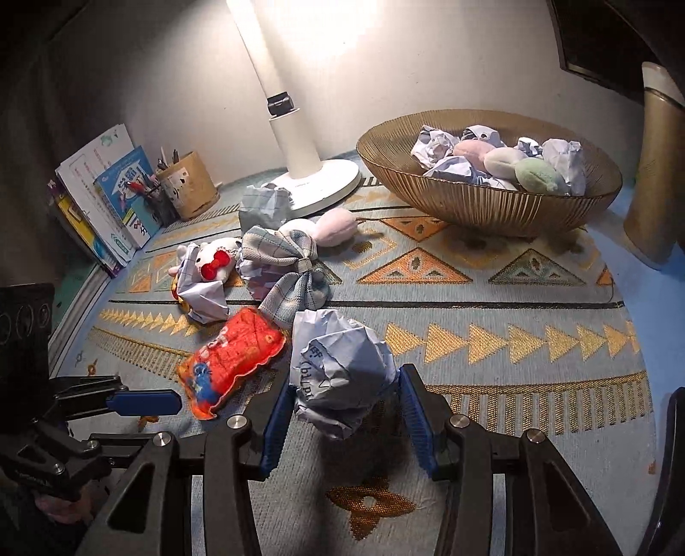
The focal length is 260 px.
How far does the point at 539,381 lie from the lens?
0.116 metres

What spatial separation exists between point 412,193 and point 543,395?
0.505 feet

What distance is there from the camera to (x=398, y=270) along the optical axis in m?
0.201

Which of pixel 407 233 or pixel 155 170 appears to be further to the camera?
pixel 155 170

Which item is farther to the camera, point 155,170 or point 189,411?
point 155,170

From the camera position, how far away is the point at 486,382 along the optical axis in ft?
0.419

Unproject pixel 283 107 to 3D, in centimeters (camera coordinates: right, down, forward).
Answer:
(-8.3, -26.0, 27.3)

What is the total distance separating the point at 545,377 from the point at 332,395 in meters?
0.123

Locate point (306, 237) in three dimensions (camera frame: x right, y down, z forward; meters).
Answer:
(-0.030, -0.051, 0.199)

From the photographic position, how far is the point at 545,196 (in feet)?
0.348

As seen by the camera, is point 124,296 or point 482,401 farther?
point 124,296

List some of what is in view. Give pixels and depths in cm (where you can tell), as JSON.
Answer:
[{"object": "red bow", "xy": [223, 258], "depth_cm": 23.1}, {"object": "ribbed gold bowl", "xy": [492, 210], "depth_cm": 13.6}, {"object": "gold flask", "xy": [653, 170]}, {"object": "plaid fabric bow", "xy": [291, 269], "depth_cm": 18.4}, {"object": "patterned blue-and-gold table mat", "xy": [513, 299], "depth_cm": 15.5}, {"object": "crumpled paper ball", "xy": [340, 377], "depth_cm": 9.1}]

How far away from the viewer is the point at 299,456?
12.8 centimetres

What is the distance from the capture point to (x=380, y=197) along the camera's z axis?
0.928ft

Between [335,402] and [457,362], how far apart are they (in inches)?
3.26

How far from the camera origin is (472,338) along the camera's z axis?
0.483 ft

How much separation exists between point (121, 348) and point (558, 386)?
428 mm

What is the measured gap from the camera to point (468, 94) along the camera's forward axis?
253 mm
